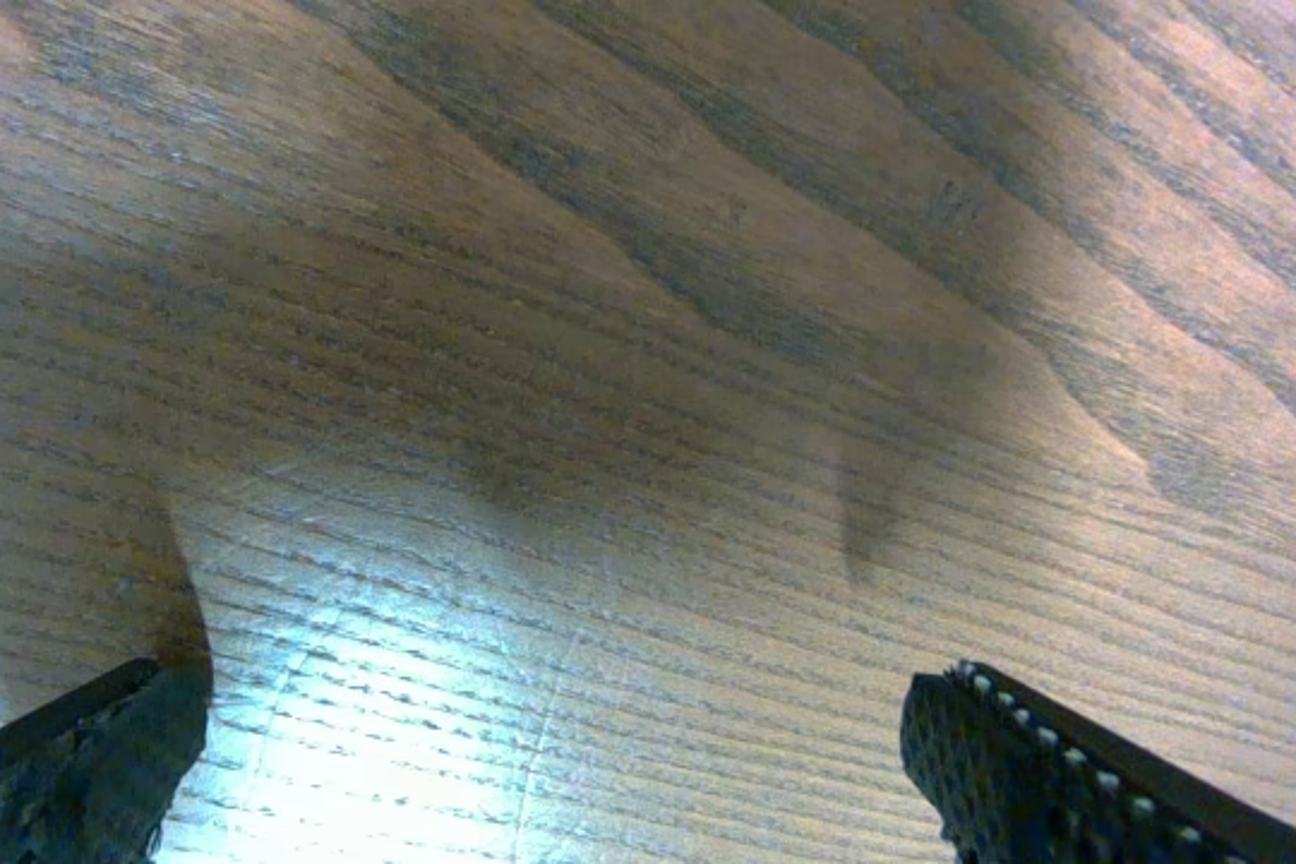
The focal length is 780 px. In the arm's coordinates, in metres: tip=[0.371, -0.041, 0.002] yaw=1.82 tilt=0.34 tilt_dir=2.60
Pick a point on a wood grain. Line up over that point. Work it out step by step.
Wood grain: pixel (594, 373)
Going straight down, the gripper lands at: (531, 658)
Error right in the picture ≈ 0.007 m
Error up in the picture ≈ 0.040 m
Picture right, in the arm's axes = (cos(yaw), sin(yaw)) = (cos(1.82), sin(1.82)) = (-0.247, 0.969)
Picture up, in the arm's axes = (-sin(yaw), cos(yaw)) = (-0.969, -0.247)
Move = error right * picture right + error up * picture up = 0.007 * (-0.247, 0.969) + 0.040 * (-0.969, -0.247) = (-0.040, -0.003) m
Target = tip + move = (0.371, -0.041) + (-0.040, -0.003) = (0.331, -0.044) m
Distance to move = sqrt((-0.040)^2 + (-0.003)^2) = 0.040 m
Lined up before moving (within 0.02 m)? 0.040 >= 0.02, so no
